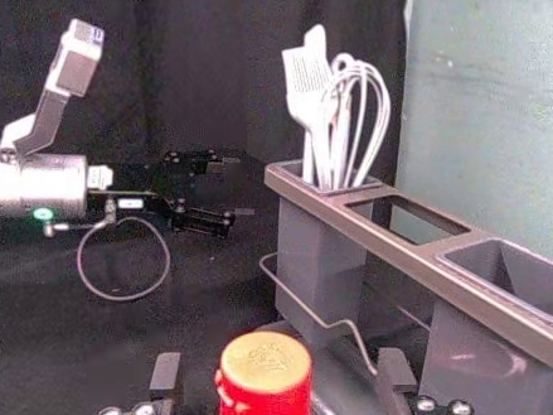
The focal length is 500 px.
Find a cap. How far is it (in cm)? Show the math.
Location: (265, 368)
Edge pixels: (216, 387), (309, 392)
Apparent size = sqrt((309 - 216)^2 + (392 - 387)^2) = 93 px
True size: about 2.9 cm
Depth = focal length * true size / apparent size = 500 * 2.9 / 93 = 15.6 cm
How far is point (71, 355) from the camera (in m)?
0.41
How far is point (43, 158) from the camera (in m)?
0.43
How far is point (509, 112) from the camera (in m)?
0.79
